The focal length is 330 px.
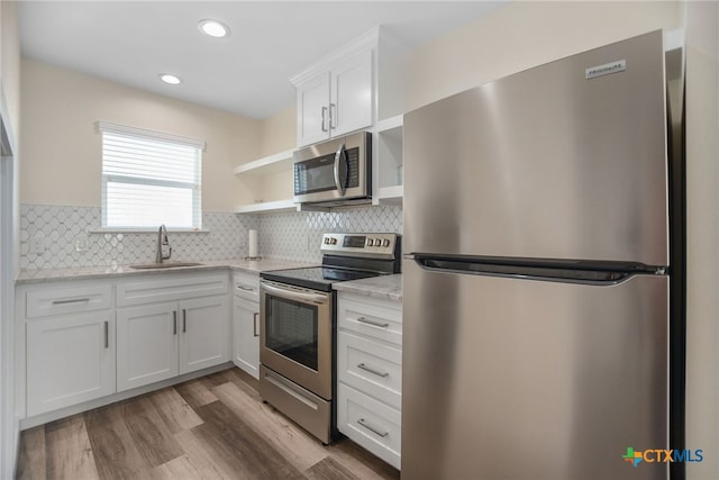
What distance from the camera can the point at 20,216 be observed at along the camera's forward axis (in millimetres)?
2324

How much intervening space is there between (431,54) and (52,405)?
3259 millimetres

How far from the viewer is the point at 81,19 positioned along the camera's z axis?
1.96m

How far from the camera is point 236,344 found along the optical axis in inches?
111

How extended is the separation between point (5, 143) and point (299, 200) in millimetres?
1541

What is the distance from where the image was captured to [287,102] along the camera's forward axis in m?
3.22

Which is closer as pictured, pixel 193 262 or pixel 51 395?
pixel 51 395

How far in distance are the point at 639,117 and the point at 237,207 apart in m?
3.38

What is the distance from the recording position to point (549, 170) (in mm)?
942

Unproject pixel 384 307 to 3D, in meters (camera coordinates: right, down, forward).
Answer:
(0.12, 0.32, 1.59)

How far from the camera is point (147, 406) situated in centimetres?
226

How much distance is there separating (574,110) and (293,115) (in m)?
2.82

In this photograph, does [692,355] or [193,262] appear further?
[193,262]

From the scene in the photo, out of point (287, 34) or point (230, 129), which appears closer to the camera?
point (287, 34)

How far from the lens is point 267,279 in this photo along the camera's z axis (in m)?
2.28

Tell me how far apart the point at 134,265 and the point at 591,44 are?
3427 mm

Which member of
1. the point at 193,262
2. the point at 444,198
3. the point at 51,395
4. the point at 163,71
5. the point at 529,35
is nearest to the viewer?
the point at 444,198

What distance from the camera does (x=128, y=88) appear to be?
2.82 meters

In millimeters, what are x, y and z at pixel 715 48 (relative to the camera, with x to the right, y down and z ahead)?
(804, -432, 749)

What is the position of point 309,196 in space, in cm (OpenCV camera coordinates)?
(-37, -32, 244)

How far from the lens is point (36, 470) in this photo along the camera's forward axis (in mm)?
1641

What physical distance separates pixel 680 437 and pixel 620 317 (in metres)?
0.38

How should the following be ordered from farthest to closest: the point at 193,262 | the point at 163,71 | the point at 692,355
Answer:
the point at 193,262 → the point at 163,71 → the point at 692,355
